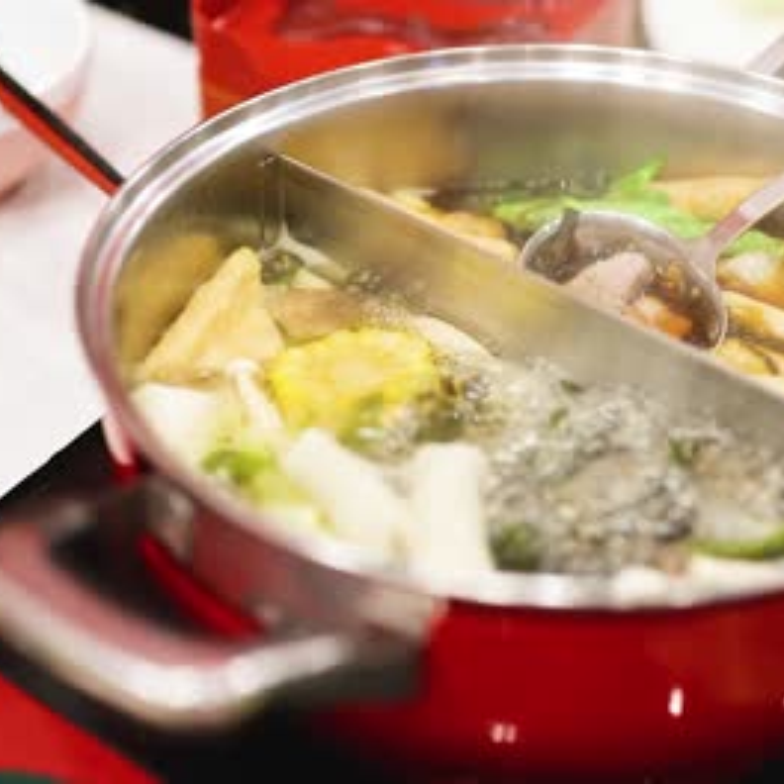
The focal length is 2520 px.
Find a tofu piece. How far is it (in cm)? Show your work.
Position in the image: (218, 328)
Opposite edges: (161, 381), (262, 283)
Size in pixels = sqrt((262 - 161)^2 + (381 - 283)^2) = 141 px
Physical size: about 4.2 cm
Depth = focal length * physical size / size in pixels = 2520 * 4.2 / 141 = 75.1 cm
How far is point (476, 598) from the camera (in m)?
0.588
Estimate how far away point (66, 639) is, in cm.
57.9
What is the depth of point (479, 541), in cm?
65.9
